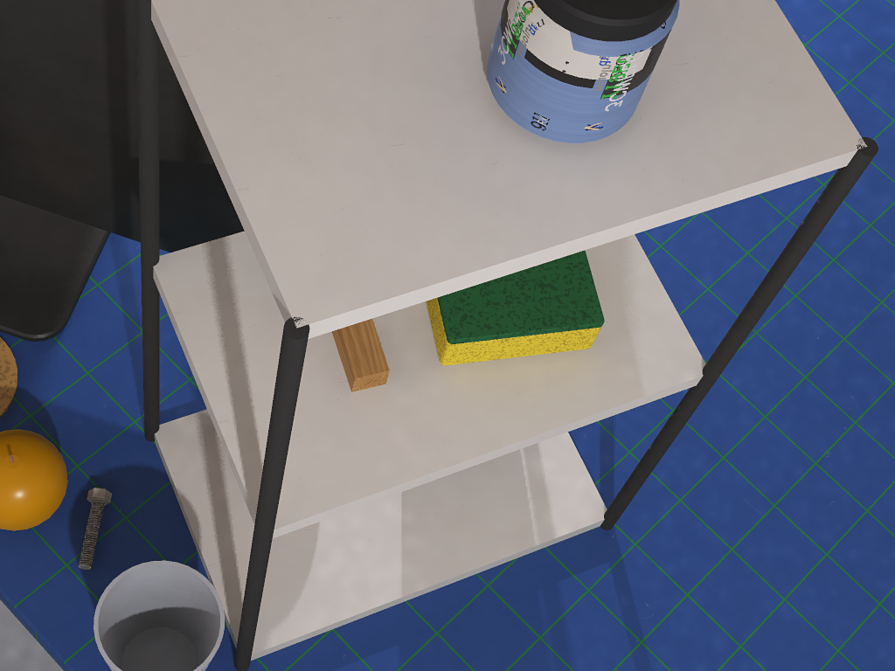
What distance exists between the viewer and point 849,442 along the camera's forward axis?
137.1 centimetres

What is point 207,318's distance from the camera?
101.3 cm

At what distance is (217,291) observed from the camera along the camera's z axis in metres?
1.023

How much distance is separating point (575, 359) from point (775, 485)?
0.372 meters

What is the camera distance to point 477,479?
128.3 centimetres

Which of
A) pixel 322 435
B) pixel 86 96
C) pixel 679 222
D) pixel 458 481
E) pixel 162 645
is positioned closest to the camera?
pixel 322 435

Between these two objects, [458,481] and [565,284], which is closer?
[565,284]

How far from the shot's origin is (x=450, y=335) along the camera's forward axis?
992 millimetres

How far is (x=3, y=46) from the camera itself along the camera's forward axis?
1.091 m

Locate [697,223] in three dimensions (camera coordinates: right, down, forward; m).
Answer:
(0.227, -0.102, 1.451)

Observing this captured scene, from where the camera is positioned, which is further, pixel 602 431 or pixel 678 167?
pixel 602 431

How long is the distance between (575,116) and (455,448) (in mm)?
298

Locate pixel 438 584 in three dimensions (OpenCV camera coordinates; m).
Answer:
(-0.007, 0.193, 1.239)

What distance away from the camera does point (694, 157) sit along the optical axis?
31.47 inches

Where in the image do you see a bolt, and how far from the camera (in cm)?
(93, 524), 121.9 cm

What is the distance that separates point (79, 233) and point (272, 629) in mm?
378

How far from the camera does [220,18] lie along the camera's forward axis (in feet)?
2.600

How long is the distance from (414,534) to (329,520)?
6.8 cm
